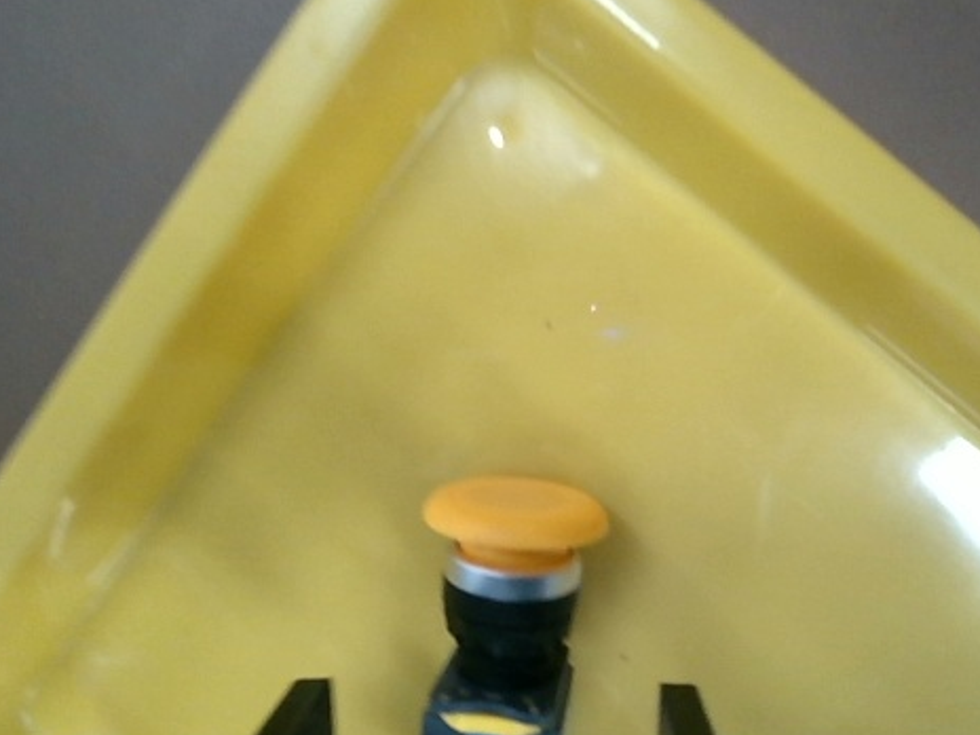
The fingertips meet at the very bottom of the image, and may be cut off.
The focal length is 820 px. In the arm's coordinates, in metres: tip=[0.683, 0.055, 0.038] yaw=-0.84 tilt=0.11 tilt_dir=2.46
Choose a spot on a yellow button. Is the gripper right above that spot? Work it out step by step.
Yellow button: pixel (501, 706)
Spot straight below the gripper: (500, 720)
Error right in the picture ≈ 0.000 m
Error up in the picture ≈ 0.003 m
Picture right, in the arm's axes = (cos(yaw), sin(yaw)) = (cos(-0.84), sin(-0.84)) = (0.667, -0.745)
Picture up, in the arm's axes = (-sin(yaw), cos(yaw)) = (0.745, 0.667)
Move = error right * picture right + error up * picture up = 0.000 * (0.667, -0.745) + 0.003 * (0.745, 0.667) = (0.002, 0.002) m
Goal = tip + move = (0.683, 0.055) + (0.002, 0.002) = (0.685, 0.057) m
Distance to move = sqrt(0.002^2 + 0.002^2) = 0.003 m
Lined up (within 0.02 m)? 0.003 < 0.02, so yes
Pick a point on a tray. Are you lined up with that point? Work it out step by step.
Tray: pixel (822, 271)
Spot straight below the gripper: (500, 720)
Error right in the picture ≈ 0.065 m
Error up in the picture ≈ 0.089 m
Picture right, in the arm's axes = (cos(yaw), sin(yaw)) = (cos(-0.84), sin(-0.84)) = (0.667, -0.745)
Picture up, in the arm's axes = (-sin(yaw), cos(yaw)) = (0.745, 0.667)
Move = error right * picture right + error up * picture up = 0.065 * (0.667, -0.745) + 0.089 * (0.745, 0.667) = (0.110, 0.011) m
Goal = tip + move = (0.683, 0.055) + (0.110, 0.011) = (0.793, 0.066) m
Distance to move = sqrt(0.110^2 + 0.011^2) = 0.111 m
Lined up (within 0.02 m)? 0.111 >= 0.02, so no
